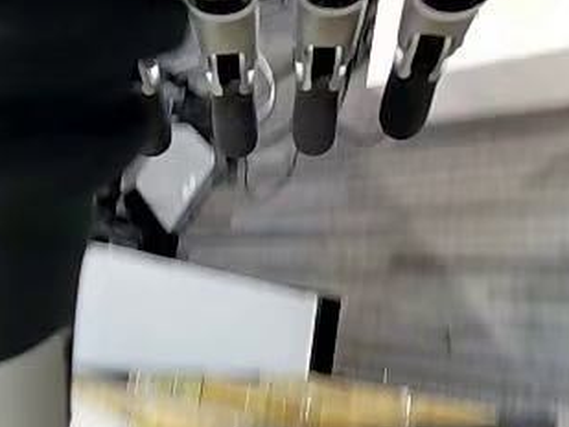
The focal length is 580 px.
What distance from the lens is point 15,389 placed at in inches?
2.20

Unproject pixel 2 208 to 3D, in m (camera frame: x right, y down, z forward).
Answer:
(-0.024, -0.001, 0.047)

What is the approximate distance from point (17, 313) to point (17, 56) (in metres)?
0.02

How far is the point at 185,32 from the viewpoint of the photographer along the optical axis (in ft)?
0.24

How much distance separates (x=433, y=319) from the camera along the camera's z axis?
2.219ft

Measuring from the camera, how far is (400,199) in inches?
28.83

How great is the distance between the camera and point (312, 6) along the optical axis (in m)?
0.15

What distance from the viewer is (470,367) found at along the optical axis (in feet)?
2.10

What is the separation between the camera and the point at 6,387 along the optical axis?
0.180ft

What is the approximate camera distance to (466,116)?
2.315 feet

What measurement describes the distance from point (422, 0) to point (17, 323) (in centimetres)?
11.4

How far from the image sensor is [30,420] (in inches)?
2.34

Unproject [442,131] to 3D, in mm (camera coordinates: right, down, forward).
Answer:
(181, -95, 719)

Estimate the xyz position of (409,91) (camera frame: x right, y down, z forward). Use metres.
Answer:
(0.034, -0.034, 0.170)
